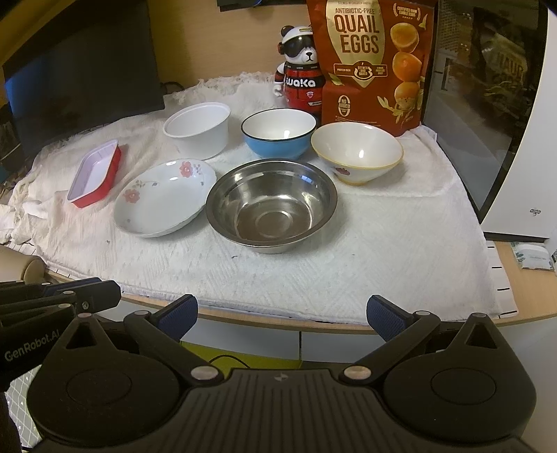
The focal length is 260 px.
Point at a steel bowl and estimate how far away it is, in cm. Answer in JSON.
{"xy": [271, 204], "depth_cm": 40.4}
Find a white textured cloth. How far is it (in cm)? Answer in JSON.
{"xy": [365, 251], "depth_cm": 33.9}
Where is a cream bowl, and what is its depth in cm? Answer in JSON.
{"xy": [356, 153], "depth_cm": 45.4}
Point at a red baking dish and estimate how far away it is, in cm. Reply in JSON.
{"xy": [95, 176], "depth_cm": 48.9}
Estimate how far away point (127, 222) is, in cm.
38.4
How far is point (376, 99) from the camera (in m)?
0.458
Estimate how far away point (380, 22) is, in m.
0.352
